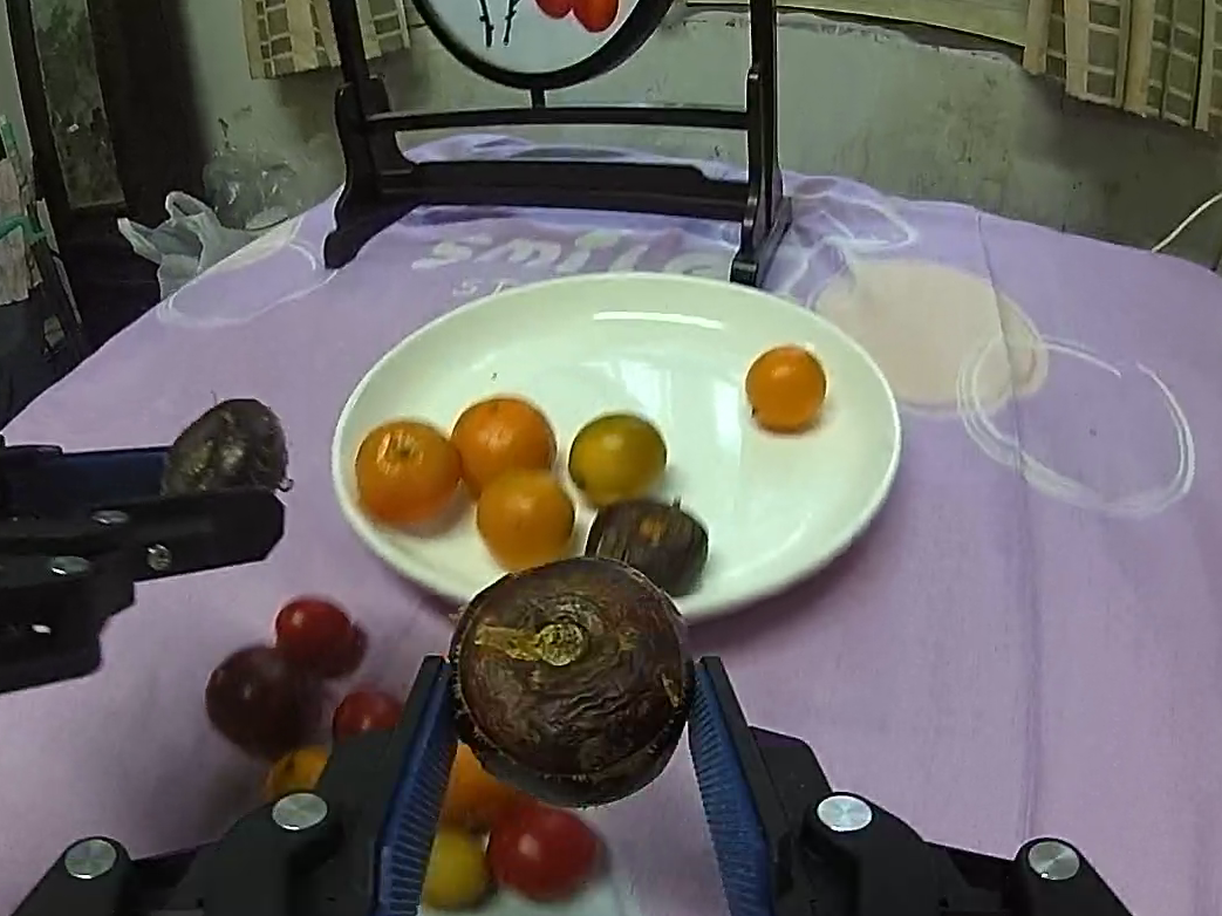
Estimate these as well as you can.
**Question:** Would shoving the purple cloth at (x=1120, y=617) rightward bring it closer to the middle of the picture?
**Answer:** No

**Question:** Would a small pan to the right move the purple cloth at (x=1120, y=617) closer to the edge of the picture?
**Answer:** No

